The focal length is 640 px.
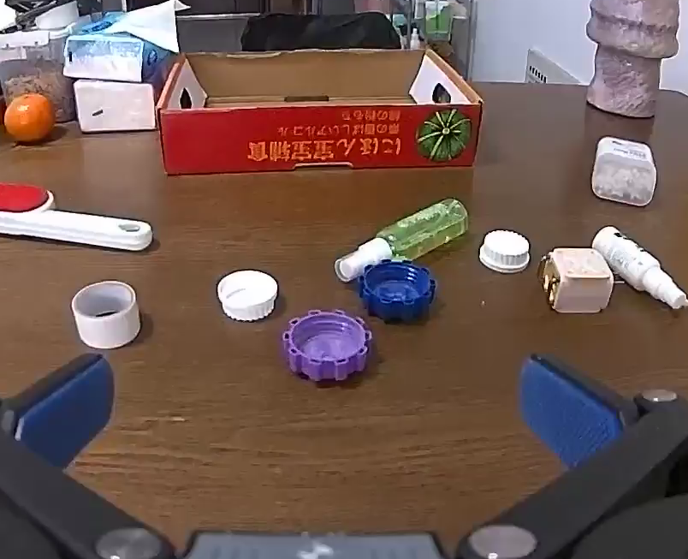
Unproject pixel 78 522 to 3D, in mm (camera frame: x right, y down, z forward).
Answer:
(-30, 28, 65)

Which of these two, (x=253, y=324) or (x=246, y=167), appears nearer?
(x=253, y=324)

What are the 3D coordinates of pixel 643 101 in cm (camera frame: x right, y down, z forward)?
(44.1, -24.8, 83.6)

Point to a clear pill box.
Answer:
(624,171)

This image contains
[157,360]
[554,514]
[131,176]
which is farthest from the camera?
[131,176]

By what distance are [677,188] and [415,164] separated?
306 millimetres

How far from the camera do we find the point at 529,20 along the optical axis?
5.907ft

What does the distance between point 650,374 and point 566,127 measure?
1.552 feet

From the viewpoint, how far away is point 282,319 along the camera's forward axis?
45.5 cm

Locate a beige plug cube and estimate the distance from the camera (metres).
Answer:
(577, 280), 0.450 metres

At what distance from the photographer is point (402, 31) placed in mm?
2375

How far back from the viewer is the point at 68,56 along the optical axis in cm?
68.7

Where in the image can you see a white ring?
(106, 314)

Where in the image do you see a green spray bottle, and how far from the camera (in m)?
(408,235), 0.510 m

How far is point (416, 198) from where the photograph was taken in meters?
0.61

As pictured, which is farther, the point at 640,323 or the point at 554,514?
the point at 640,323

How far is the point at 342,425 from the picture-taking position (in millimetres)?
374

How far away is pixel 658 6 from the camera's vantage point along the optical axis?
0.74 m

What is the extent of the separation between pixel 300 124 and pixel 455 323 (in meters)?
0.28

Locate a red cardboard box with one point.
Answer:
(323, 139)

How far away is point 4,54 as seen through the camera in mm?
702

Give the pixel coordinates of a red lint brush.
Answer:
[40,214]

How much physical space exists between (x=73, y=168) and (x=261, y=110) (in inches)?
8.94
